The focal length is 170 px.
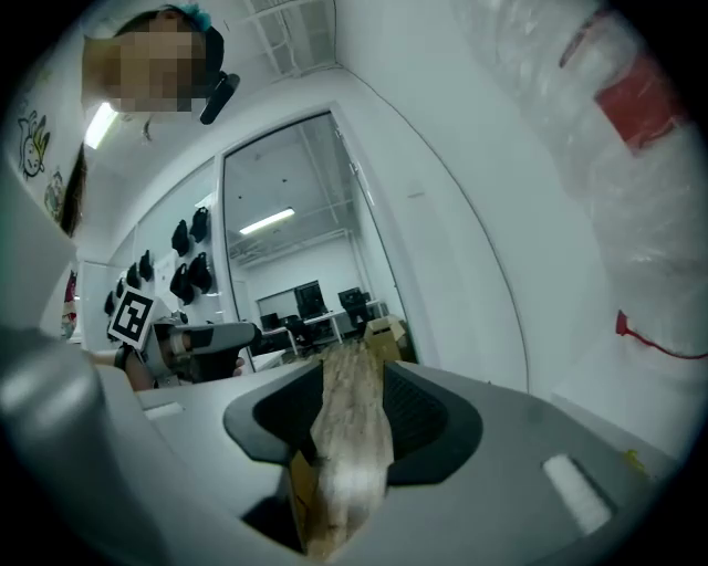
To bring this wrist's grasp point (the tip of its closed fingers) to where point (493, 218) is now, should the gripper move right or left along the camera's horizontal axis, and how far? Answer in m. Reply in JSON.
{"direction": "right", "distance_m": 0.446}

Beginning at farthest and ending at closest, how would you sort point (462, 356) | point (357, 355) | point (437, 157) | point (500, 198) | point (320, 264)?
point (320, 264), point (357, 355), point (462, 356), point (437, 157), point (500, 198)

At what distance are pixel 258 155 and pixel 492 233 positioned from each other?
10.736 ft

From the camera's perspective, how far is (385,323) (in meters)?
2.11

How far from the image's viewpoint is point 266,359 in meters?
1.21

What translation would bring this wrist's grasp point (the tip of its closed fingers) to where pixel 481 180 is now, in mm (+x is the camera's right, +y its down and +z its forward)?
(411, -360, 296)

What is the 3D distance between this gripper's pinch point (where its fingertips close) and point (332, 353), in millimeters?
3526

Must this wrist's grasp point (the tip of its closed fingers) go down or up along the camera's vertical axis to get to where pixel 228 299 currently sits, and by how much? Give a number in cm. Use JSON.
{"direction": "down", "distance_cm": 5.4}

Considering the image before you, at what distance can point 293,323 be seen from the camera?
12.166 ft

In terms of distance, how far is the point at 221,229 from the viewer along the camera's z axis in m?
0.84

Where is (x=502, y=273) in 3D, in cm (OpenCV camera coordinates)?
(49.1, -1.8, 44.0)

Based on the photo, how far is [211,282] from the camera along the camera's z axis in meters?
0.77

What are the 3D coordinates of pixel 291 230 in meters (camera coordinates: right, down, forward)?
(-1.530, -1.224, 4.002)

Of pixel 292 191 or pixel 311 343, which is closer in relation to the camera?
pixel 292 191

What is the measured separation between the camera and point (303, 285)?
4.20 metres

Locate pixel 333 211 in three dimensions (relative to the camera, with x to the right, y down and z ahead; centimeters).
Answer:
(-44.6, -160.2, 381.4)

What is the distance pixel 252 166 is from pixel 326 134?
4.569 feet

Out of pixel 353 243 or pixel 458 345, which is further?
pixel 353 243

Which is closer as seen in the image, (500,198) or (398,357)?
(500,198)

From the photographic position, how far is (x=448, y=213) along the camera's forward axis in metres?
0.64

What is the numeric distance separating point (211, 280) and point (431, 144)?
1262mm

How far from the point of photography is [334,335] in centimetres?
400.7

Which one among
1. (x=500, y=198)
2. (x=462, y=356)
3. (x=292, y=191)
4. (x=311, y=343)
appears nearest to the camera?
(x=500, y=198)

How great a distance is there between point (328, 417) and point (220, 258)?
159.7 centimetres

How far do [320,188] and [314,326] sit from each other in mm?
3172

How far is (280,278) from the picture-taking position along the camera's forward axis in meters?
4.23

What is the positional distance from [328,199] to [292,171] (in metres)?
1.02
